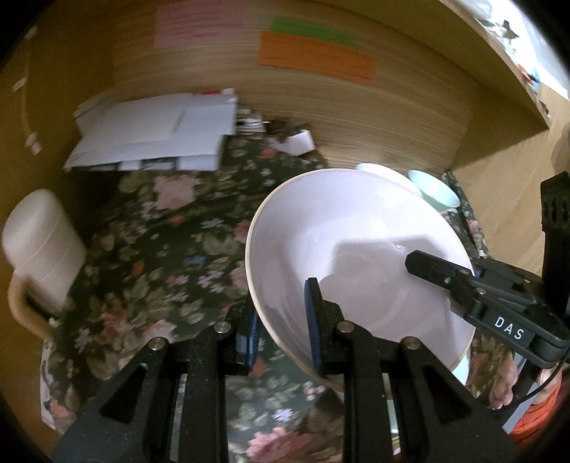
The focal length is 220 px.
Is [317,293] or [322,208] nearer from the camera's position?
[317,293]

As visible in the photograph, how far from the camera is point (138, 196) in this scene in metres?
0.229

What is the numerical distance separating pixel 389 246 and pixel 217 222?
220 millimetres

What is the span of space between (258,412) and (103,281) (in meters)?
0.210

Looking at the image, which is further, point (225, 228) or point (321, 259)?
point (225, 228)

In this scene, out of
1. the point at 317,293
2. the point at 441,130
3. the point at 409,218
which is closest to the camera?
the point at 317,293

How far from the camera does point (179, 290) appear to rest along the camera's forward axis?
8.39 inches

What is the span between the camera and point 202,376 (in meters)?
0.051

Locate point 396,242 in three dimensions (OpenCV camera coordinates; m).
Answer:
(0.092, 0.011, 0.164)

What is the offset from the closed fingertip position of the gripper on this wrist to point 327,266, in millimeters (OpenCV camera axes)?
(31, -8, 22)

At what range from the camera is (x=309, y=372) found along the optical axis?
0.241 ft

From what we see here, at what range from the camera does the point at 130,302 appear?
188 millimetres

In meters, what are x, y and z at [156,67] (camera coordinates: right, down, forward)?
(-0.211, -0.266, 0.239)

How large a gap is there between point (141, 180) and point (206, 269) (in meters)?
0.134

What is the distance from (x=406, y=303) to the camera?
0.138 metres

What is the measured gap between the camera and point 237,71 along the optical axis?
0.280 meters

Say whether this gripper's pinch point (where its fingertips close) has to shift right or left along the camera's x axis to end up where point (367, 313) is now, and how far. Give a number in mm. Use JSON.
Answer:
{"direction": "right", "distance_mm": 58}

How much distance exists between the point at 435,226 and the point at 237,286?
204mm

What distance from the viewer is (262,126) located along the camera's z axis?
0.266m

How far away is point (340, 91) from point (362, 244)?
304mm

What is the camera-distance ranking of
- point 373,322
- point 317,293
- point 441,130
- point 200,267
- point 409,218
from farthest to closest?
point 441,130
point 200,267
point 409,218
point 373,322
point 317,293

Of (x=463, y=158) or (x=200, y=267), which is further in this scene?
(x=463, y=158)

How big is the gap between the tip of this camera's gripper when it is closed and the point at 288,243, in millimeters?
27

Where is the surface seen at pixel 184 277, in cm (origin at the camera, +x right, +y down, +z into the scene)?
(-11.4, 5.5, 22.5)

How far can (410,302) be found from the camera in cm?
13.8

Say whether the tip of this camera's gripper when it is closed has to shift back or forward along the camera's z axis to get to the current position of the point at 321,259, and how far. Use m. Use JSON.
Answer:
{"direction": "forward", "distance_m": 0.023}

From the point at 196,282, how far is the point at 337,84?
1.234 feet
